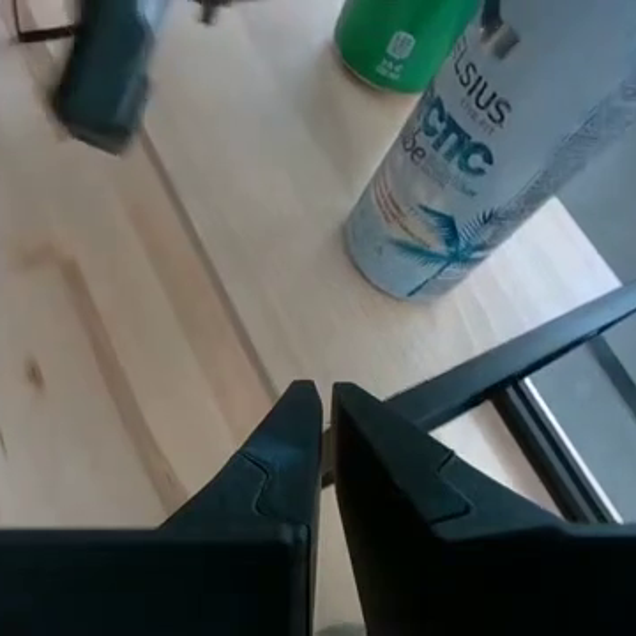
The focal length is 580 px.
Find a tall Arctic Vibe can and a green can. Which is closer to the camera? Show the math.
Tall Arctic Vibe can: pixel (520, 113), depth ≈ 15.2 cm
Green can: pixel (394, 34), depth ≈ 27.0 cm
Depths: 15.2 < 27.0
Closer: tall Arctic Vibe can
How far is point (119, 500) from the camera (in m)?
0.318
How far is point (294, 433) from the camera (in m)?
0.080
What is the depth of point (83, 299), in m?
0.364
